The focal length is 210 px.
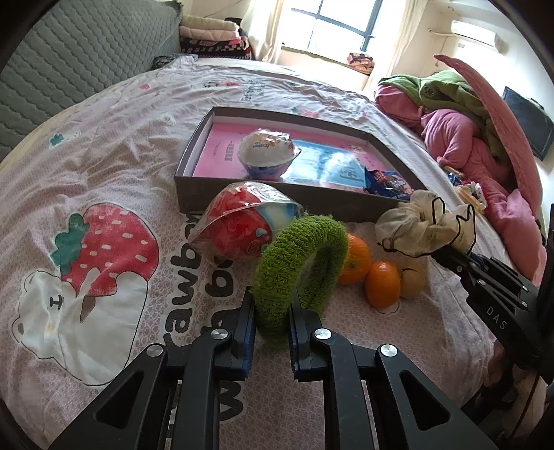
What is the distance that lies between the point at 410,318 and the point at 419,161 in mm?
454

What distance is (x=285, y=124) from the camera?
0.329 metres

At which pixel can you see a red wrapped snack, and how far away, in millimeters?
(239,225), 115 millimeters

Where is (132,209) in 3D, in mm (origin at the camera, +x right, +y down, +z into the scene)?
(-119, -24, 151)

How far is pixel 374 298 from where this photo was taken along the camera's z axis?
145 mm

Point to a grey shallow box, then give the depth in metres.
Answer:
(329, 199), 0.179 metres

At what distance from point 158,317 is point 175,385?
6.0 centimetres

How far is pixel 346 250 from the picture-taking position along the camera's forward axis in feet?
0.383

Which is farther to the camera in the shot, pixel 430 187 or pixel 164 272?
pixel 430 187

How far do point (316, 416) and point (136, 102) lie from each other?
556 mm

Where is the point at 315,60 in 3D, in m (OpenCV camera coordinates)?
(0.540, -2.287, 2.018)

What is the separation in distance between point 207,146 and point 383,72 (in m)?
3.026

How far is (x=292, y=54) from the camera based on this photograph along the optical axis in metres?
1.954

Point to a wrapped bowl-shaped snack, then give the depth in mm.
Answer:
(266, 152), 174 mm

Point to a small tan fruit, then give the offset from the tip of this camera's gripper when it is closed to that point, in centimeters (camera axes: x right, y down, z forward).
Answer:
[411,283], offset (11.6, 0.4, 1.9)

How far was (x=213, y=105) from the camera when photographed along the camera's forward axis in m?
0.363

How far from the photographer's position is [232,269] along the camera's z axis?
14.6cm

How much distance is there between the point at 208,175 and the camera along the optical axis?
0.670 feet

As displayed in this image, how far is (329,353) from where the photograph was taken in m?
0.068

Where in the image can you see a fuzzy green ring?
(301,262)

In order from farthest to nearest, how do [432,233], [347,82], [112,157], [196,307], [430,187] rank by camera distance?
[347,82]
[430,187]
[112,157]
[432,233]
[196,307]

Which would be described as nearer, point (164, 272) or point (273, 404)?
point (273, 404)
